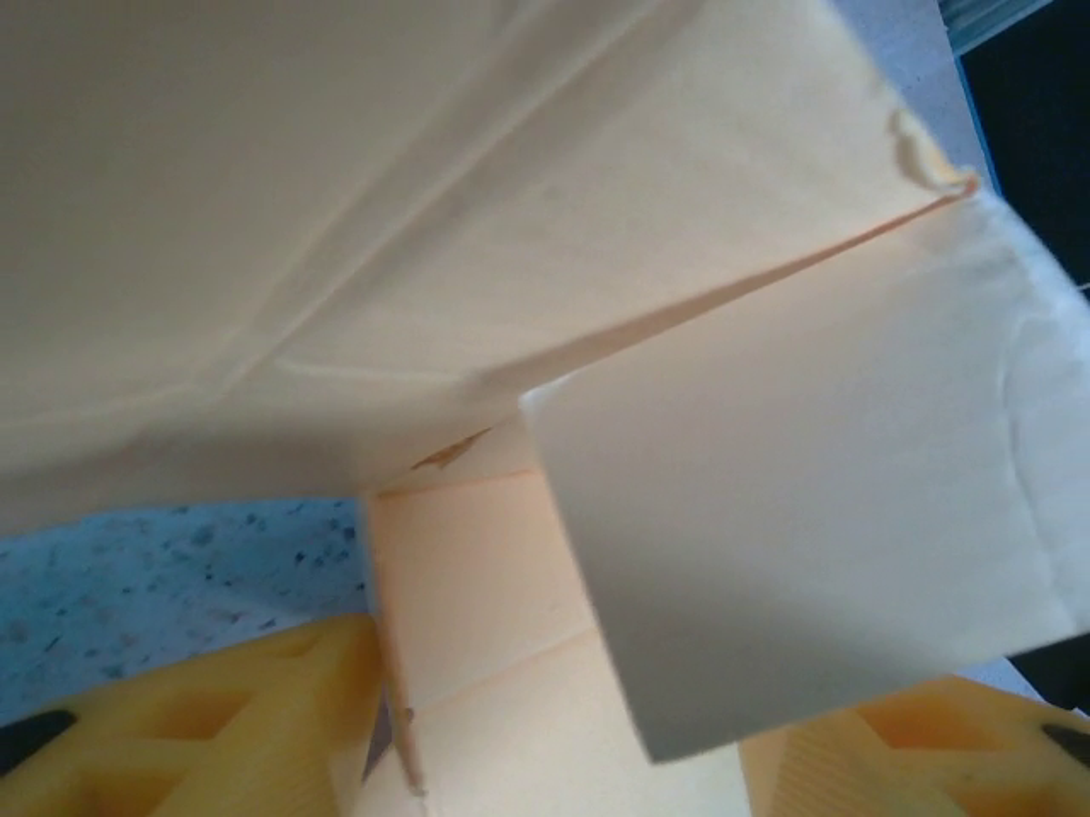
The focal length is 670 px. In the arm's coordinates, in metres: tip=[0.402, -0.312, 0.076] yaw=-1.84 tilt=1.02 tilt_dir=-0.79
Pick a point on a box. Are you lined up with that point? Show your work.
Box: at (801, 513)
Spot straight below the gripper: (553, 651)
Error right in the picture ≈ -0.003 m
Error up in the picture ≈ 0.013 m
Picture right, in the arm's axes = (cos(yaw), sin(yaw)) = (cos(-1.84), sin(-1.84)) = (-0.266, -0.964)
Picture up, in the arm's axes = (-sin(yaw), cos(yaw)) = (0.964, -0.266)
Move = error right * picture right + error up * picture up = -0.003 * (-0.266, -0.964) + 0.013 * (0.964, -0.266) = (0.013, -0.001) m
Goal = tip + move = (0.402, -0.312) + (0.013, -0.001) = (0.415, -0.313) m
Distance to move = sqrt(0.013^2 + (-0.001)^2) = 0.013 m
Lined up (within 0.02 m)? 0.013 < 0.02, so yes
